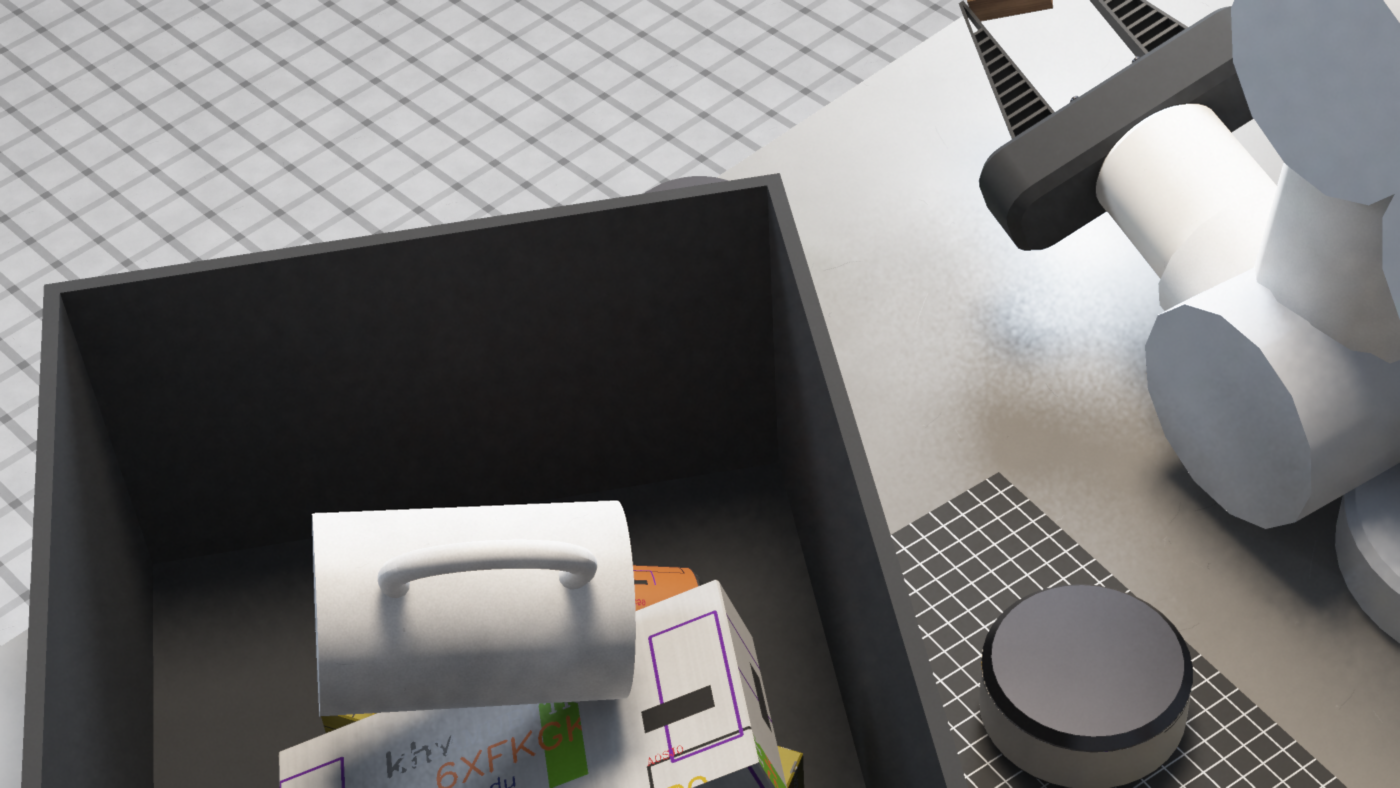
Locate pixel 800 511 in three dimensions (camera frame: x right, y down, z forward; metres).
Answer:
(0.044, 0.051, 1.003)

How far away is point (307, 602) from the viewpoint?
3.326 ft

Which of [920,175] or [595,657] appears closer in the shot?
[595,657]

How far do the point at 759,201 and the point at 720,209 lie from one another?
16mm

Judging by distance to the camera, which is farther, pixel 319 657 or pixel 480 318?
pixel 480 318

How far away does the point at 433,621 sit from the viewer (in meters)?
0.804

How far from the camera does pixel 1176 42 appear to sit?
1063mm

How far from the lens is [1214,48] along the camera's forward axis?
1.055 m

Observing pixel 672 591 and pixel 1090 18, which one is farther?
pixel 1090 18

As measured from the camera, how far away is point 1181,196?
1.020m

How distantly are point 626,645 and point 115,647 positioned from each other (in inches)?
8.94

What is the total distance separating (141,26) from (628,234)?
6.507ft

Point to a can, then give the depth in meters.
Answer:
(1085, 686), 0.920 meters

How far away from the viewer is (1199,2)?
1292 millimetres

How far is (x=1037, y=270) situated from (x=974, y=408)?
10.2cm

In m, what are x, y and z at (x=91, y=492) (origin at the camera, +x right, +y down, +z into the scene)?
(-0.242, 0.039, 0.915)

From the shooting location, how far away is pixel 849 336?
111.9cm

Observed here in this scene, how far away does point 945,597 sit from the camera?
1.001 meters
